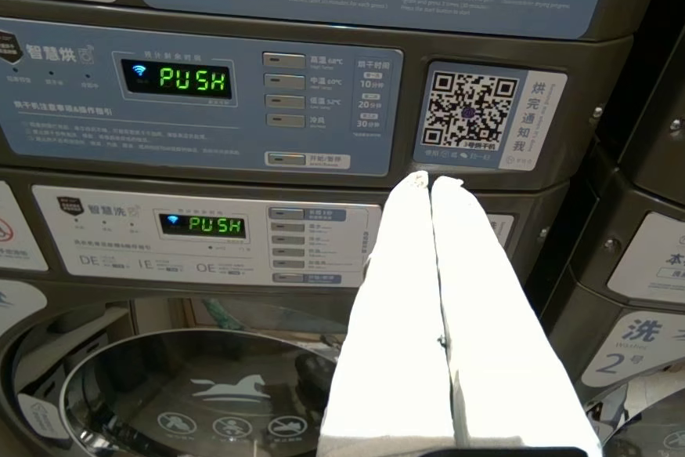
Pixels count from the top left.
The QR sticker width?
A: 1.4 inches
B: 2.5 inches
B: 2.5 inches

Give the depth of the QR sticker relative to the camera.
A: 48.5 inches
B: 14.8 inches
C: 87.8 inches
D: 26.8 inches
B: 14.8 inches

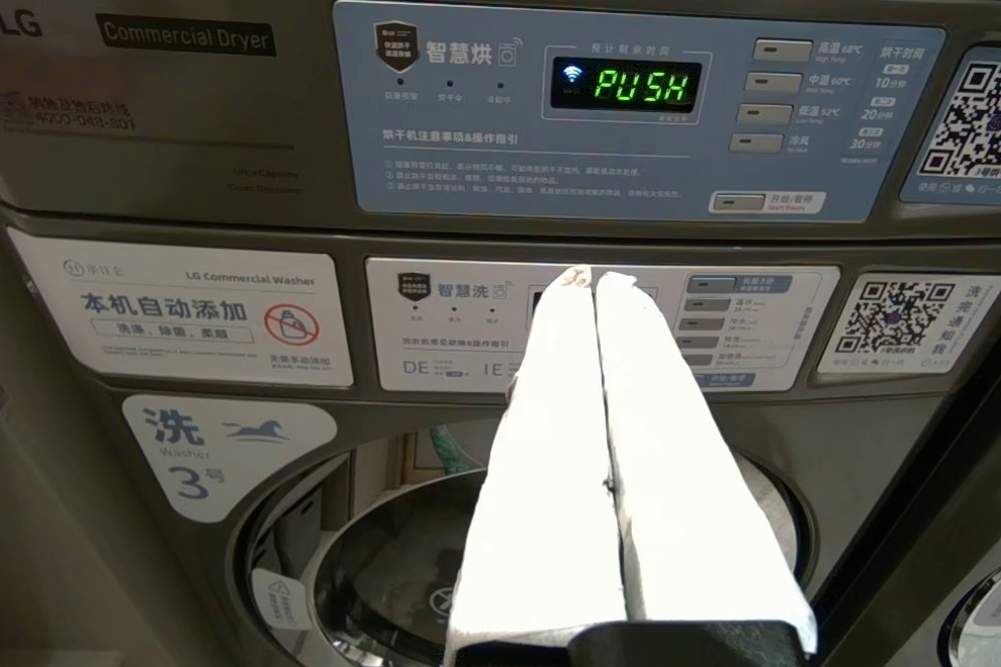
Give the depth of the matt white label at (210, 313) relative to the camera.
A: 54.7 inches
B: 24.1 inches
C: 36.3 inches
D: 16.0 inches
D: 16.0 inches

